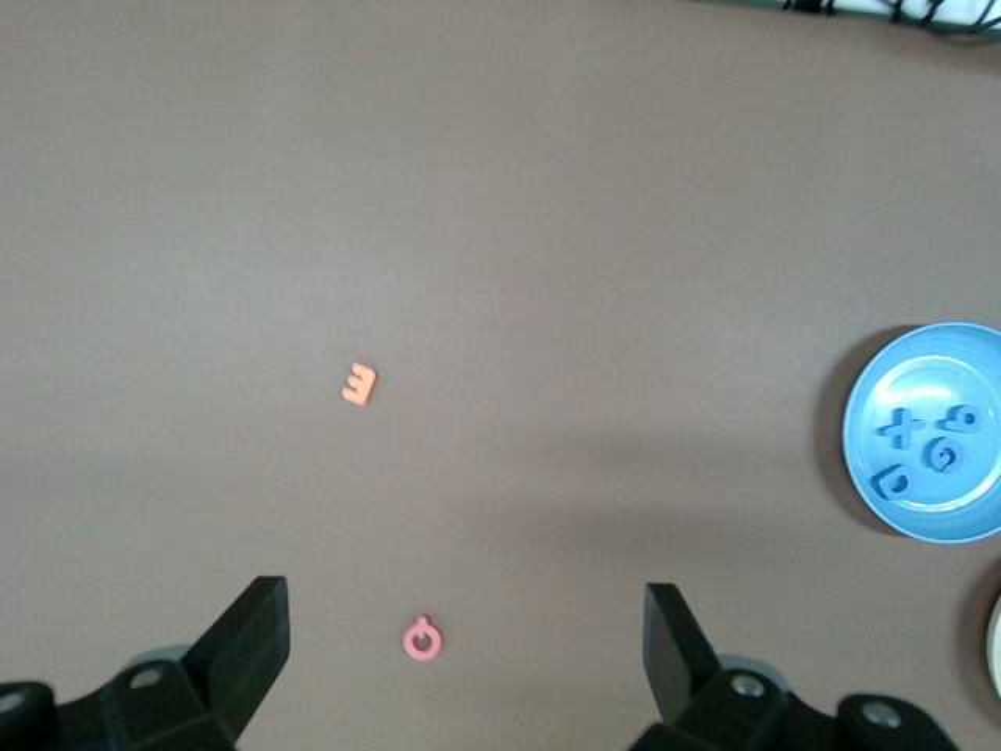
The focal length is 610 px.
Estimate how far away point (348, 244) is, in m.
0.536
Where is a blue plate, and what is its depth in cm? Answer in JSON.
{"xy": [923, 413], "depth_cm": 55.2}
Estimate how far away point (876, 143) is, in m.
0.550
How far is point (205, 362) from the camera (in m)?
0.535
